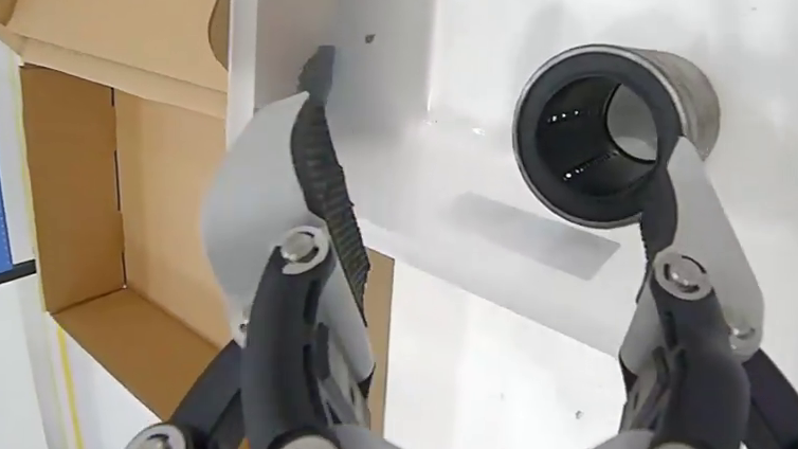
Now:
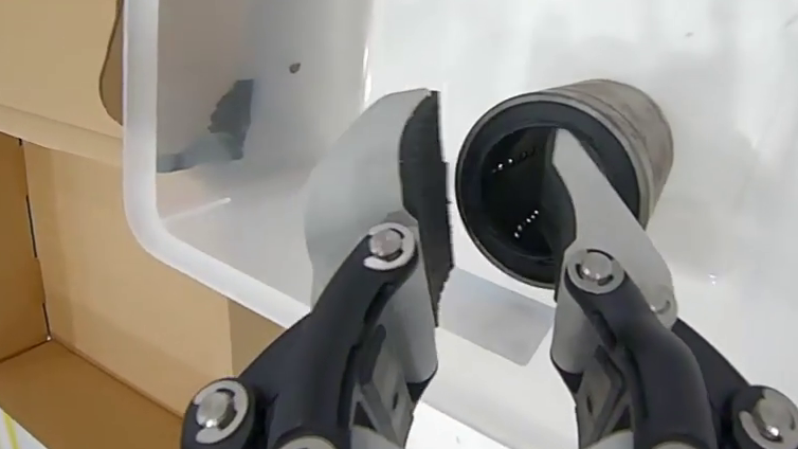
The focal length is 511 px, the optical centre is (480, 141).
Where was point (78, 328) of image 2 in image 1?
[151, 277]
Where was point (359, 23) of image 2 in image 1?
out of view
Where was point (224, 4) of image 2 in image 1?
out of view
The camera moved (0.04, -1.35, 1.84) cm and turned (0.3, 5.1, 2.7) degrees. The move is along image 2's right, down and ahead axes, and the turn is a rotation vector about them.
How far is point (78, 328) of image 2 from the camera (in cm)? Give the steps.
In image 1: (151, 277)
Lens distortion: too large to triangulate
Estimated depth ≈ 37.5 cm
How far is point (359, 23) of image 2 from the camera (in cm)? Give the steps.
In image 1: out of view, so can't triangulate
Estimated depth ≈ 22.0 cm
